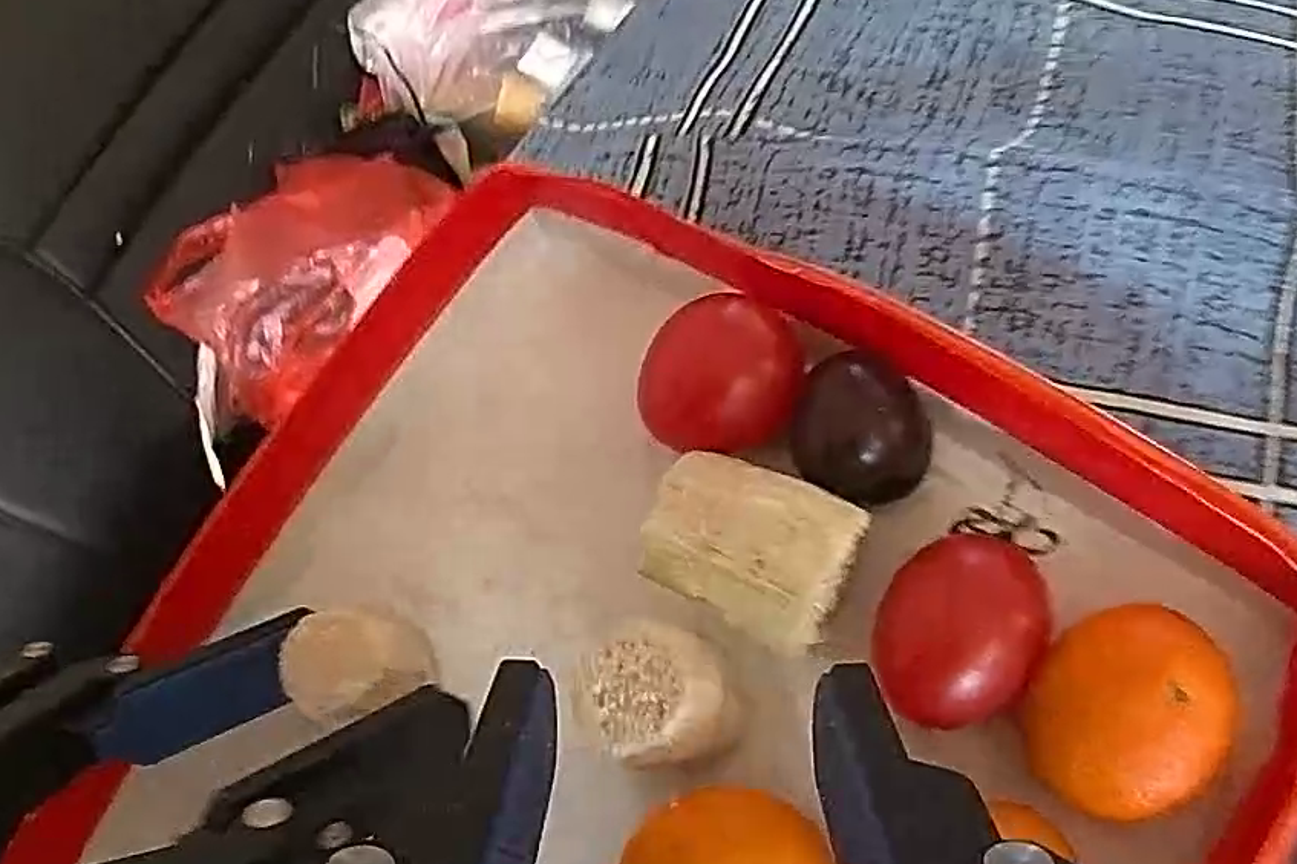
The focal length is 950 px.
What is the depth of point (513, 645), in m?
0.189
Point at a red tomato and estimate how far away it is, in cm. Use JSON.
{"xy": [957, 639], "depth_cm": 14.1}
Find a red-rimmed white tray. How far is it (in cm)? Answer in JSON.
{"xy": [464, 474], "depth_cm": 20.6}
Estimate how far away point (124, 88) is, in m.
0.684
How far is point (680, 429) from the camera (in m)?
0.176
